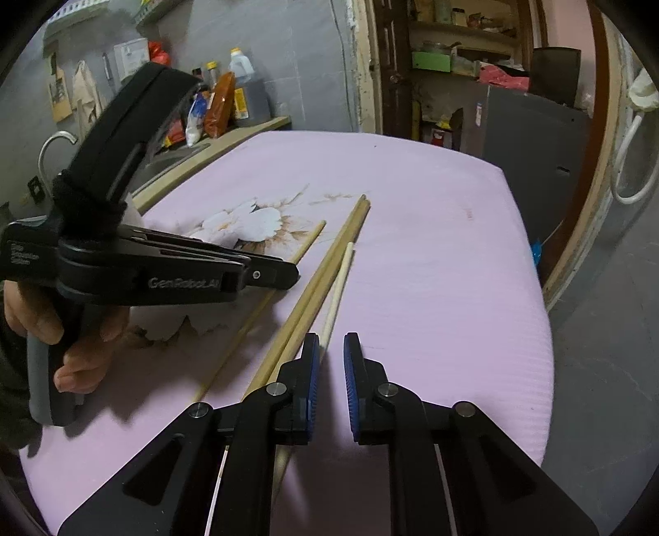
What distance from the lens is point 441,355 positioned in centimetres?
12.2

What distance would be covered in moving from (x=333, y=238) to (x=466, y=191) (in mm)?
163

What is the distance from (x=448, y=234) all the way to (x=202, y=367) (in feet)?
0.68

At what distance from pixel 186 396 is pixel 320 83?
2.343ft

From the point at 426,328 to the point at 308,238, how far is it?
12.0 cm

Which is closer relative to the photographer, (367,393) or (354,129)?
(367,393)

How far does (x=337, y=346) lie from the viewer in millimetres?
136

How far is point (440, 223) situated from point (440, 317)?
0.10 metres

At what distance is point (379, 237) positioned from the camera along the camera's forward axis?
19.9 cm

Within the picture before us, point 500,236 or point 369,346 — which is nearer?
point 369,346

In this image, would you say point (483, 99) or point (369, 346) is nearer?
point (369, 346)

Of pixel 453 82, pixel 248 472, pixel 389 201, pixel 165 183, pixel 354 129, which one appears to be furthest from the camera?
pixel 453 82

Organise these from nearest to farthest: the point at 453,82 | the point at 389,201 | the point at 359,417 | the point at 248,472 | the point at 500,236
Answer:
the point at 248,472 < the point at 359,417 < the point at 500,236 < the point at 389,201 < the point at 453,82

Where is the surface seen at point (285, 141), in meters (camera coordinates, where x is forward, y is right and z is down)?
(0.399, -0.073, -0.237)

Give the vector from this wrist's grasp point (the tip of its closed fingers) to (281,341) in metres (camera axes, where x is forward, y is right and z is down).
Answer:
(0.013, -0.027, 0.002)

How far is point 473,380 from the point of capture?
108mm

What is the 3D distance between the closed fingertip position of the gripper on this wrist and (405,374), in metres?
0.04

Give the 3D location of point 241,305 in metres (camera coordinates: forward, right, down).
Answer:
(0.168, -0.059, 0.021)

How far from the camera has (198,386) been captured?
0.13m

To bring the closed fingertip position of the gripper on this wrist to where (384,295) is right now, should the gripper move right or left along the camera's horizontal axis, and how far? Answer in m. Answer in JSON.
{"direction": "right", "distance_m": 0.035}

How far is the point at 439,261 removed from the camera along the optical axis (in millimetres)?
171

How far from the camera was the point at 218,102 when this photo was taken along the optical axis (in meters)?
0.53

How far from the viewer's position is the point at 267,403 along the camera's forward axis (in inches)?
2.78

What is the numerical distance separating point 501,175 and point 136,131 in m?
0.40

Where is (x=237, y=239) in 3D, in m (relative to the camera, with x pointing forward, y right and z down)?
(0.215, -0.080, -0.032)

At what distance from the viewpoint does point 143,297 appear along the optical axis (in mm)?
71

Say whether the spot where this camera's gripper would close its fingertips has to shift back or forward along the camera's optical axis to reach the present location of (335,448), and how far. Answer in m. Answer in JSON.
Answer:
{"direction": "back", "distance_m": 0.032}
